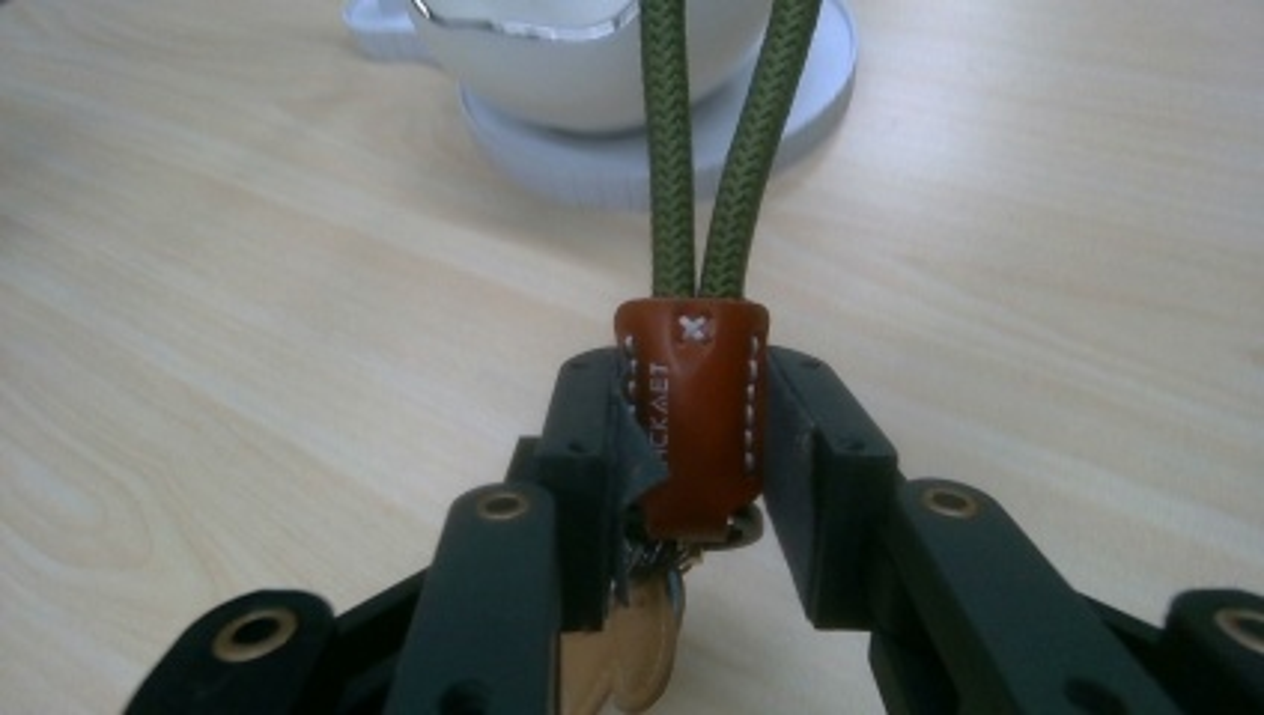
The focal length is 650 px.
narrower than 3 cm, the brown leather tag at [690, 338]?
Yes.
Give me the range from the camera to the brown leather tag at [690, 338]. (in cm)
Approximately 7.8 cm.
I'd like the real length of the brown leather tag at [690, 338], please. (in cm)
Approximately 3.2 cm.
